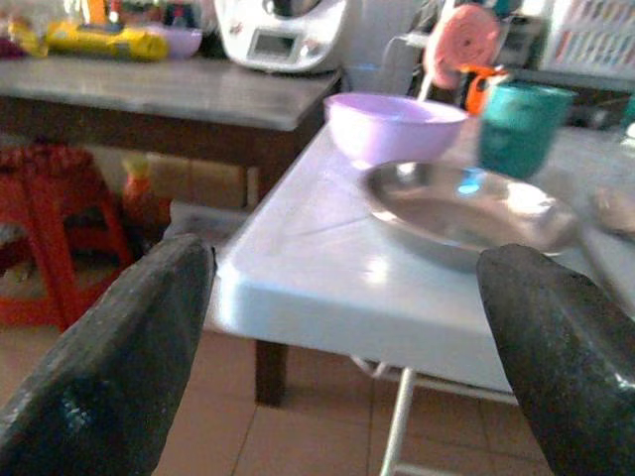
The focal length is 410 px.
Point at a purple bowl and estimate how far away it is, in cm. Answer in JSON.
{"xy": [375, 128], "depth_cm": 38.6}
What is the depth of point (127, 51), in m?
0.964
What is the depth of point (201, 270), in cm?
9.0
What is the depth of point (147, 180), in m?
1.326
